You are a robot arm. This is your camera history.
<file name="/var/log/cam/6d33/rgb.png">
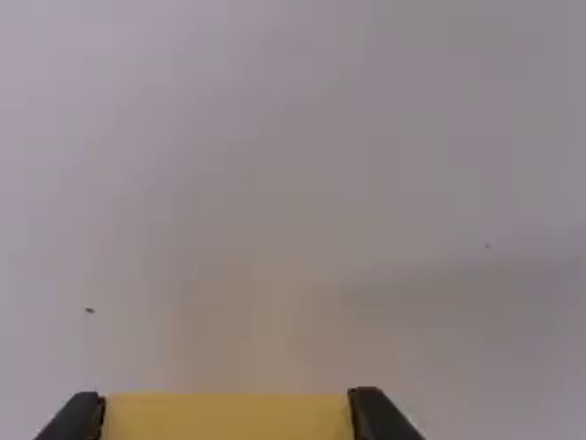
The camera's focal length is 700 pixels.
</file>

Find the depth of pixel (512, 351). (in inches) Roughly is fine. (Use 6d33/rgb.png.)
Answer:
5 inches
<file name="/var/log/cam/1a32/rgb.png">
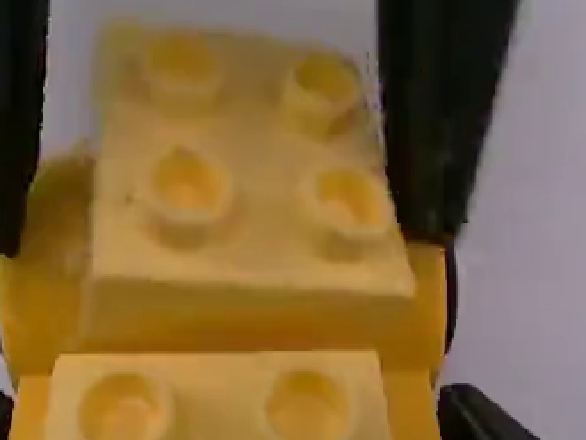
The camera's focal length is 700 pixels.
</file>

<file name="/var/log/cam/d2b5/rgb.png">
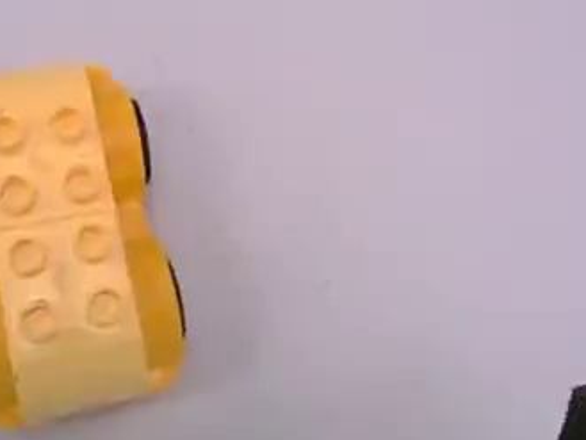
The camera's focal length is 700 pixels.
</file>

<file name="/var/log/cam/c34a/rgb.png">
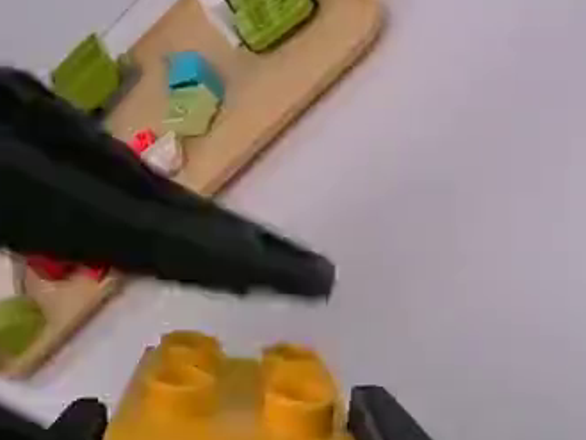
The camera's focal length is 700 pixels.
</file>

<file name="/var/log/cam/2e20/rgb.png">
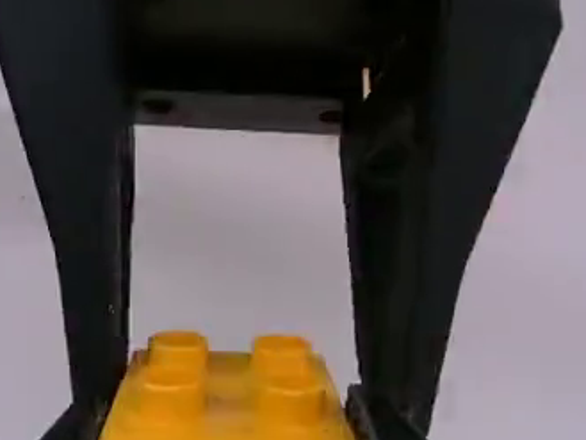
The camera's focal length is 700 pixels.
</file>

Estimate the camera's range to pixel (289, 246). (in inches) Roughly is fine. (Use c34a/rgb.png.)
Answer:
4 inches
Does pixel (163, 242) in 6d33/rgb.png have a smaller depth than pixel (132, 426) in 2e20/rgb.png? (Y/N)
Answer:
N
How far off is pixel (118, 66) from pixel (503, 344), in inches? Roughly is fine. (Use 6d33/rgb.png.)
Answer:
3 inches
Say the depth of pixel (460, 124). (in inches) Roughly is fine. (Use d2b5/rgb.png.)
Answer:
10 inches
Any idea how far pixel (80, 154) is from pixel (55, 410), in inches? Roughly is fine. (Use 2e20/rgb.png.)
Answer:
11 inches
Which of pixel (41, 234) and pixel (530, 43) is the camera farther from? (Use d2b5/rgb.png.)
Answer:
Pixel (530, 43)
